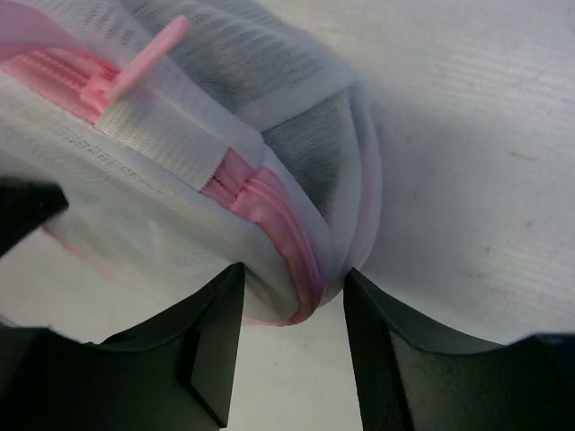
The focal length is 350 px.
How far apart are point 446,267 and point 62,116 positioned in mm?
174

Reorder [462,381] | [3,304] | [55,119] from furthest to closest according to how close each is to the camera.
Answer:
[3,304] > [55,119] > [462,381]

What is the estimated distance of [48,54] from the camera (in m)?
0.12

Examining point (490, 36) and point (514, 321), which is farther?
point (514, 321)

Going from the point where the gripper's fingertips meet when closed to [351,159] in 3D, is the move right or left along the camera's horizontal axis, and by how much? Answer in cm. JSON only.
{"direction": "right", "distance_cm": 2.9}

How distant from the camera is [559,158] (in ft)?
0.48

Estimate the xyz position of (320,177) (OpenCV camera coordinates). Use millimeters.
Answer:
(13, -22, 175)

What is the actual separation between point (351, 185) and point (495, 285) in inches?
3.28

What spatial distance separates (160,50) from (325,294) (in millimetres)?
119

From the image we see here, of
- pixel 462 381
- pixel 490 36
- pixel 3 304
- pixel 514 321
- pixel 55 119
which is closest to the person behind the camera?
pixel 462 381

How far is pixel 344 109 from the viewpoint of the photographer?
0.17m

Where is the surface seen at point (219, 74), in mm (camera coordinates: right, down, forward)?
(-38, -74, 178)

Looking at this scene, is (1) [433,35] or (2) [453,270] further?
(2) [453,270]

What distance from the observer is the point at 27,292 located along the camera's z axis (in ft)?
1.07

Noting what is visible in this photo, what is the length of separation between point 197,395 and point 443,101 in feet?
0.49

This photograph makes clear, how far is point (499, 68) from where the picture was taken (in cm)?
14.6

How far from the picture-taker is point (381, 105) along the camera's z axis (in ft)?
0.55

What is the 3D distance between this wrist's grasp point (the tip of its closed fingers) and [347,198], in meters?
0.04

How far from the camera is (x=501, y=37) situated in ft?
0.47

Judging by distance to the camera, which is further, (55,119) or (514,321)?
(514,321)

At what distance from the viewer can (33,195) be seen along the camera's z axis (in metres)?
0.16

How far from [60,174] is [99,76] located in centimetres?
4.4

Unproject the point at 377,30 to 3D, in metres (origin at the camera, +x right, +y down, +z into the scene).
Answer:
(0.038, -0.087, 0.160)

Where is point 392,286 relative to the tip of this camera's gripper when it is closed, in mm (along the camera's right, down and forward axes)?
(53, 17, 37)

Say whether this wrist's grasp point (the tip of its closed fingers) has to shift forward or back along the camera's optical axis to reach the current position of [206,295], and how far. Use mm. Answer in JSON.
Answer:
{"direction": "back", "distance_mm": 44}

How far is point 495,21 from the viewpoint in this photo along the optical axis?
0.14 m

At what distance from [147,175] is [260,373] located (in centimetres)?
16.6
